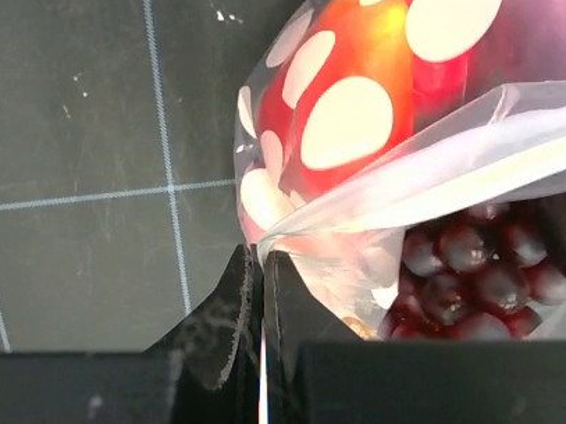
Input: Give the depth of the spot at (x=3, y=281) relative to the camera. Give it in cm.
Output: 29.6 cm
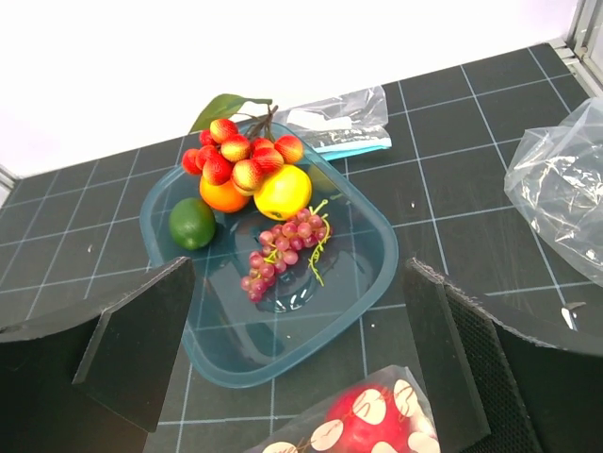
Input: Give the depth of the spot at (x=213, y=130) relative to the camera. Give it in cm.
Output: 48.5 cm
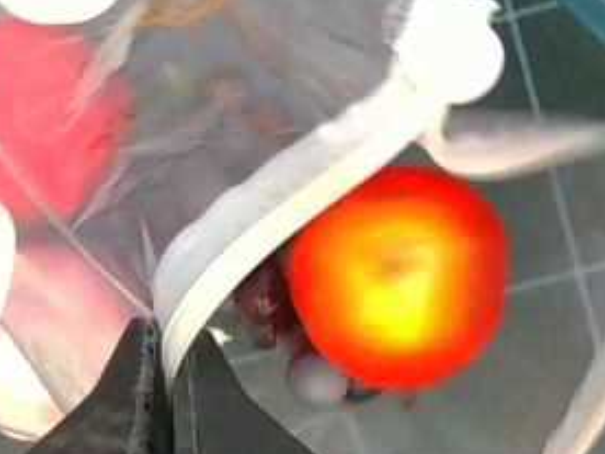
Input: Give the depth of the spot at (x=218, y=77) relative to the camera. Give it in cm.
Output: 16.6 cm
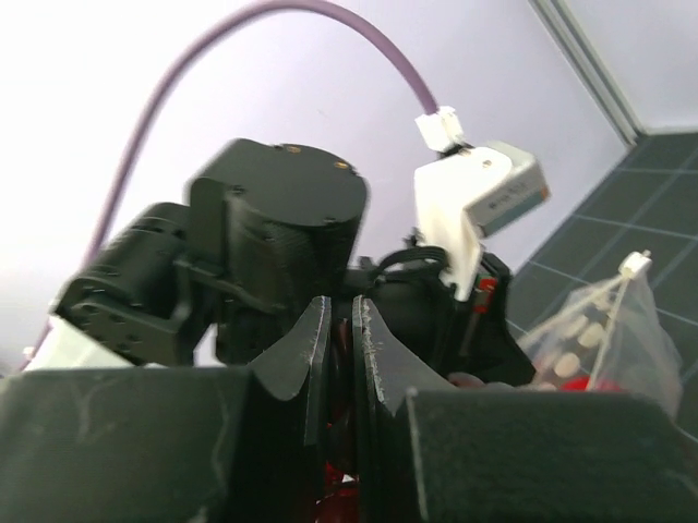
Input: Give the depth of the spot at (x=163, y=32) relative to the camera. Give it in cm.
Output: 58.9 cm
